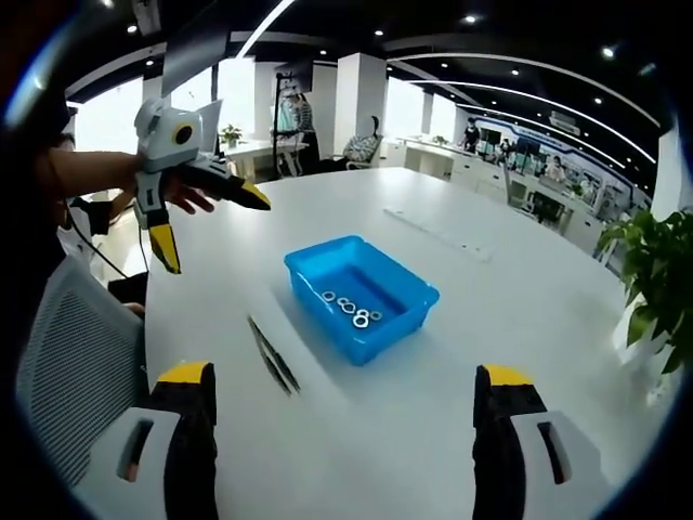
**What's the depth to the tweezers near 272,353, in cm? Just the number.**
22.9

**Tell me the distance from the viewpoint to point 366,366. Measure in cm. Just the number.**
22.5

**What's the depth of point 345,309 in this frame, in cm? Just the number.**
29.0

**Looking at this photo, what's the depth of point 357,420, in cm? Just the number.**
17.4

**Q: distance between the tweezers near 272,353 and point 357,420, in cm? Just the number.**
11.7

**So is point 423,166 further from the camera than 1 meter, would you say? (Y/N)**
Y

